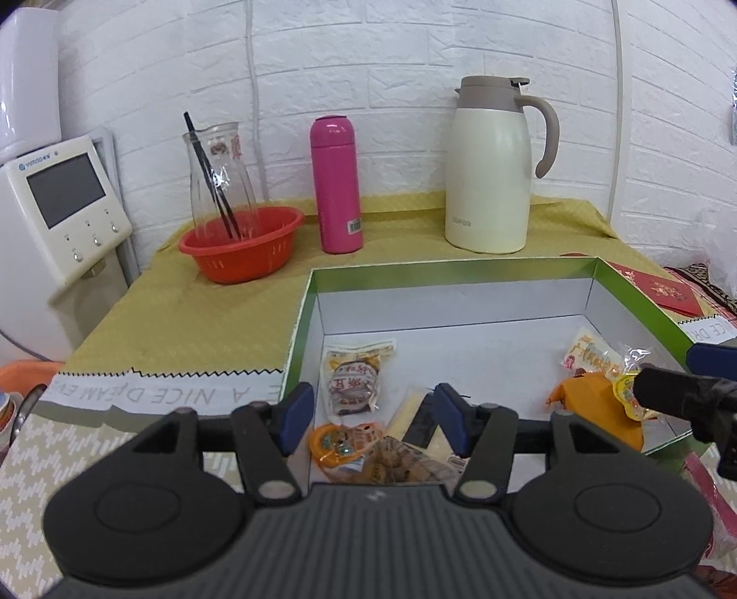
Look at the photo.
nearer the camera? the spot at (314, 132) or the green-rimmed box @ (594, 272)
green-rimmed box @ (594, 272)
What's the depth to the brown snack pack @ (355, 385), in metres? Leave out the unit.
0.23
The orange jelly cup @ (339, 443) is how far from the camera, in metres? Leave out the unit.
0.20
